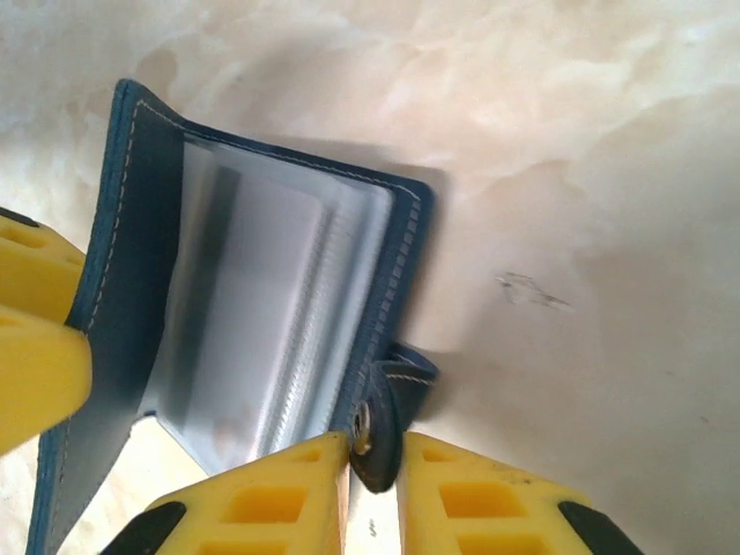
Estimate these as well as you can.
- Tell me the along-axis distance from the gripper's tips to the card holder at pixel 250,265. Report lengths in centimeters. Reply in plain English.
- Along where the gripper points, the separation between its tips and the card holder at pixel 250,265 is 6.2 centimeters.
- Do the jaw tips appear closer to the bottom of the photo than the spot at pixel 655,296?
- Yes.
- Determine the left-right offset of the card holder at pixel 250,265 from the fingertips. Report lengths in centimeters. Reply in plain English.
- In the left-right direction, the card holder at pixel 250,265 is displaced from the claw by 3.8 centimeters left.
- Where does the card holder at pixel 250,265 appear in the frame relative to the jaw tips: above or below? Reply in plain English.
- The card holder at pixel 250,265 appears above the jaw tips in the frame.
